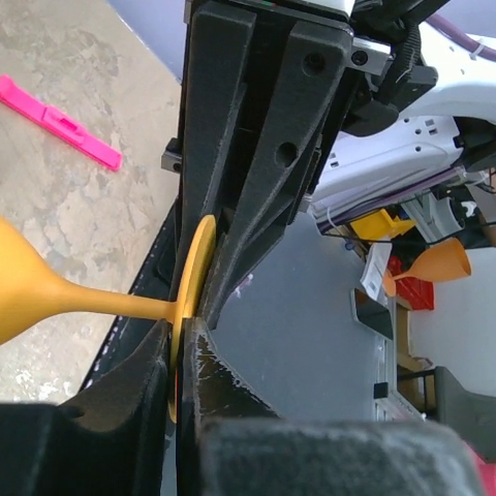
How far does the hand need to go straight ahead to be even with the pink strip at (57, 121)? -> For the fingertips to be even with the pink strip at (57, 121), the arm must advance 362 millimetres.
